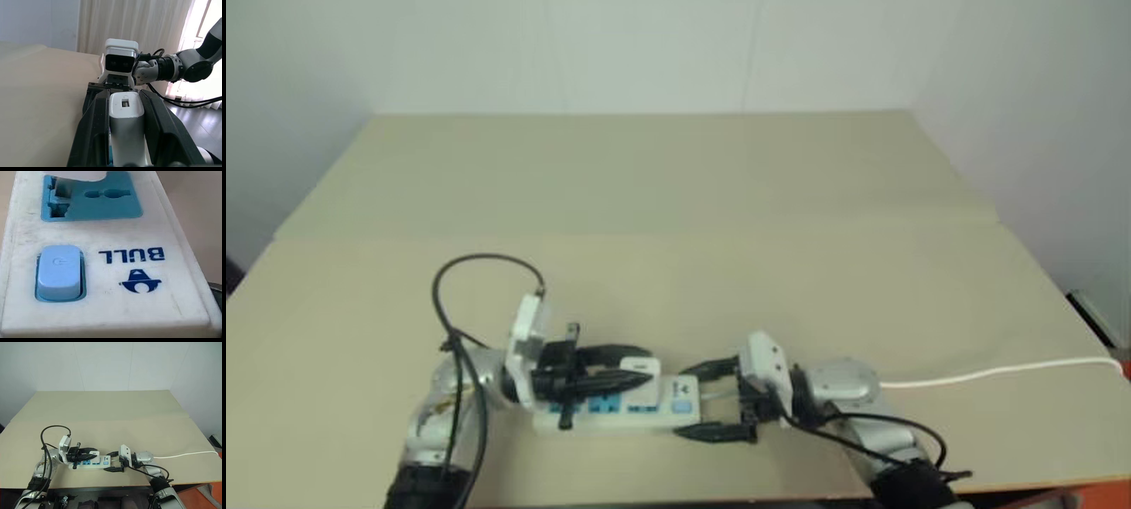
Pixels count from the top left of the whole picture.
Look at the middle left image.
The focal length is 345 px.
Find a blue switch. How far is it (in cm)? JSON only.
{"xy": [60, 272], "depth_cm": 8.3}
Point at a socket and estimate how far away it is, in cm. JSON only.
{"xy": [92, 196], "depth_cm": 11.7}
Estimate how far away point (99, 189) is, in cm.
11.6
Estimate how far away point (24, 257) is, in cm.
9.3
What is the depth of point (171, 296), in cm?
8.0
